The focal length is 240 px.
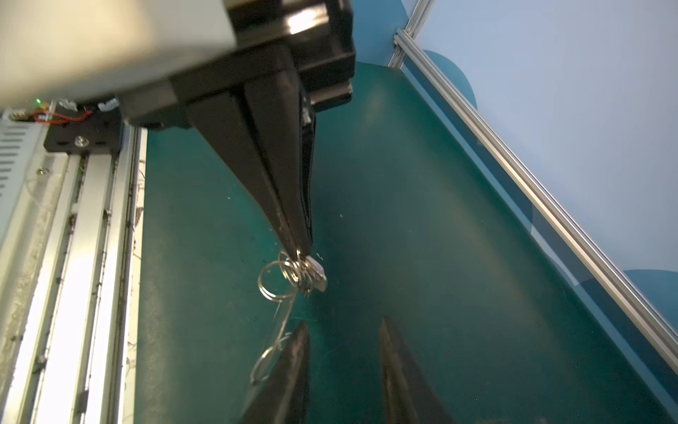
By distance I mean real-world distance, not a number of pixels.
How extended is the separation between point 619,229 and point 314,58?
632 millimetres

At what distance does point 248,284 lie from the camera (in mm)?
286

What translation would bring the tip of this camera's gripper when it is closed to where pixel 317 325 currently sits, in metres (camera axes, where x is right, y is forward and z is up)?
(-0.027, 0.191, -0.099)

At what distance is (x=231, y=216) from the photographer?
12.84 inches

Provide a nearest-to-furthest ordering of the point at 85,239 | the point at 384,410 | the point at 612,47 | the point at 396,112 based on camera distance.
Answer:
the point at 384,410, the point at 85,239, the point at 612,47, the point at 396,112

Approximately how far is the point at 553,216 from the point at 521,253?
0.092 meters

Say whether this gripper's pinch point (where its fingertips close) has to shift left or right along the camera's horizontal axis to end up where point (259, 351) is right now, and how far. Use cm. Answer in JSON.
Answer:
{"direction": "left", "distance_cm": 8.6}

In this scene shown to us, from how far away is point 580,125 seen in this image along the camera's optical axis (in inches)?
18.49

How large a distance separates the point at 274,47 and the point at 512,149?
659mm

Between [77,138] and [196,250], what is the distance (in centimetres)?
20.9

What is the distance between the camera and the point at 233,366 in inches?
9.41

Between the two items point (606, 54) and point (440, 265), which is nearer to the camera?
point (440, 265)

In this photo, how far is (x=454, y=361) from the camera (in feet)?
1.041

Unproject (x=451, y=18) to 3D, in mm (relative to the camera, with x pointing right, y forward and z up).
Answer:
(318, 682, 470)

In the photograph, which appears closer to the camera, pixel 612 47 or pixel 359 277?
pixel 359 277

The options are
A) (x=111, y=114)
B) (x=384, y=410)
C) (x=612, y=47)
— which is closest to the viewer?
(x=384, y=410)

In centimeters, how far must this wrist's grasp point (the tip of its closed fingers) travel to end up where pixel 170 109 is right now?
11.2

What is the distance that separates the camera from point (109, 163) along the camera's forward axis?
313 mm

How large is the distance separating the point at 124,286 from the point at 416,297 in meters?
0.360

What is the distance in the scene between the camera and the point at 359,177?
45.6cm

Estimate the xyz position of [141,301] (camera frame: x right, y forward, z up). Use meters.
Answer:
(-0.206, 0.244, -0.105)

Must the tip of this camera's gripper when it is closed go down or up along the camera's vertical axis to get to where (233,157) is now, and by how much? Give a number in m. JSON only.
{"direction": "up", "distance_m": 0.066}

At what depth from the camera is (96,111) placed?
33.8cm

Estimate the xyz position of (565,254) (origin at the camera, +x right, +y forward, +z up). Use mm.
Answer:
(475, 501, -122)

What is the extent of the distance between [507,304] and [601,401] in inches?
6.50

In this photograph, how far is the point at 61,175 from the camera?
0.284m
